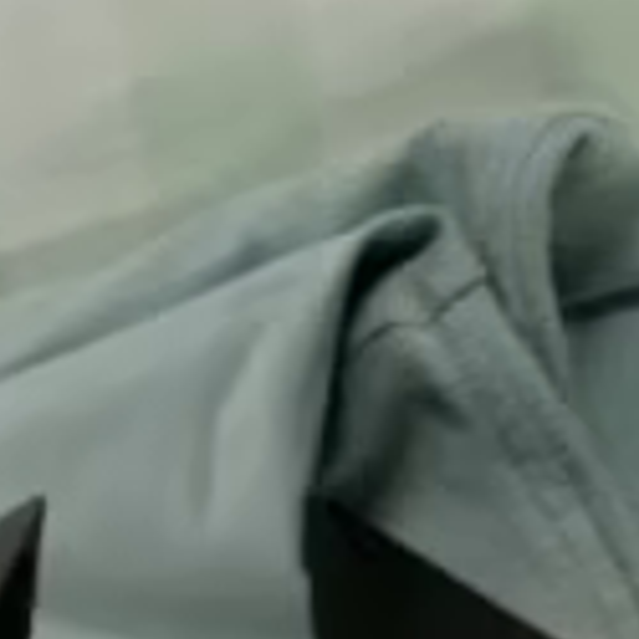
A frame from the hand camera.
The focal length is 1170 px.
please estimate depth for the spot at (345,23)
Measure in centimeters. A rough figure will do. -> 20 centimeters
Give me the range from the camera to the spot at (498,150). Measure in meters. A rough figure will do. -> 0.18 meters
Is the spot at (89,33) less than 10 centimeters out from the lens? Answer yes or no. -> no
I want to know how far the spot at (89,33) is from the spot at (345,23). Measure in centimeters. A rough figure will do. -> 6 centimeters
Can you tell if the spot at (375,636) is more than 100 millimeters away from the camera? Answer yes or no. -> yes
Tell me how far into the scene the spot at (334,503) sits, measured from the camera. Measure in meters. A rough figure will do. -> 0.20 meters
